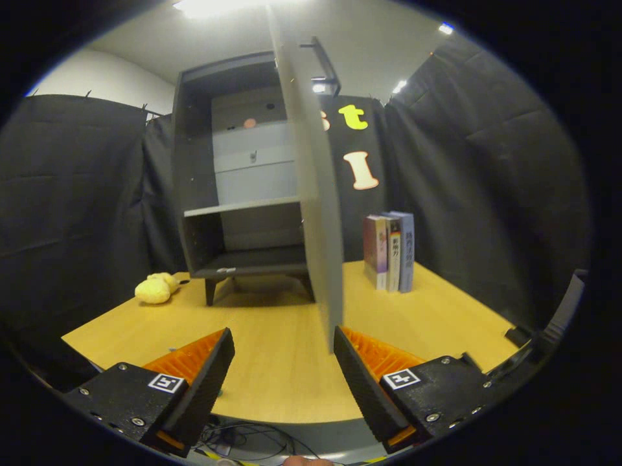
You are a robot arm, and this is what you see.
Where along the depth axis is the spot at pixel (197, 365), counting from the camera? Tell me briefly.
7.9 cm or so.
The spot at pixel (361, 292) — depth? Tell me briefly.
Somewhere near 59.9 cm.
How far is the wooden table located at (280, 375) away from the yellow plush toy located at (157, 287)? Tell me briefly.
Straight line: 55.8 cm.
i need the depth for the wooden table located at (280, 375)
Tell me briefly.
28.5 cm from the camera.
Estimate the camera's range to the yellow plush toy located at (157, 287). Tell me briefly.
Close to 56.6 cm.
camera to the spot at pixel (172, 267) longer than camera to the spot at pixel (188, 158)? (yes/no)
Yes.
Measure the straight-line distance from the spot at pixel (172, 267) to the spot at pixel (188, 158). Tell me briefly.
Just about 81.1 cm.
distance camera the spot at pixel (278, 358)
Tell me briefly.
Looks like 33.5 cm.
